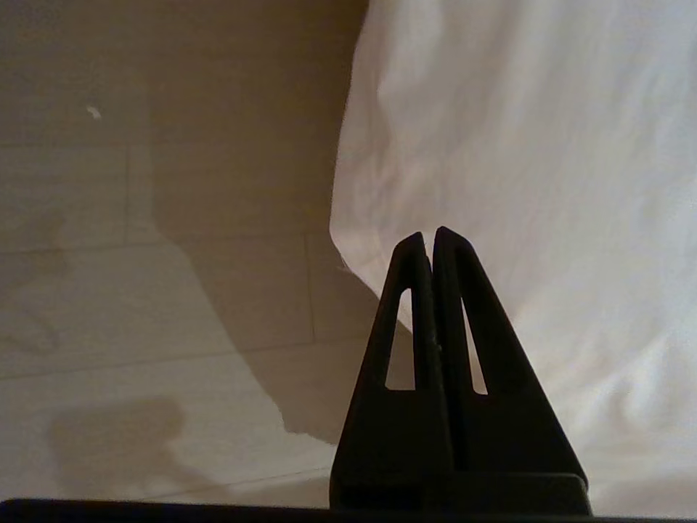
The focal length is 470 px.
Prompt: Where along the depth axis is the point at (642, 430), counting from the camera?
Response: 267 millimeters.

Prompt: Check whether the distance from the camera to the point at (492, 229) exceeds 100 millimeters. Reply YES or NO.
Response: YES.

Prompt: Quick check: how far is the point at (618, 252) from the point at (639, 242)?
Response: 12 millimeters.

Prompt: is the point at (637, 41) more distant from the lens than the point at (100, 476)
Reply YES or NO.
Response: NO.

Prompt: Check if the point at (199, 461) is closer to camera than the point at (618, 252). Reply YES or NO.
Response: NO.

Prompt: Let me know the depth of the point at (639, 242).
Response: 242 millimeters.

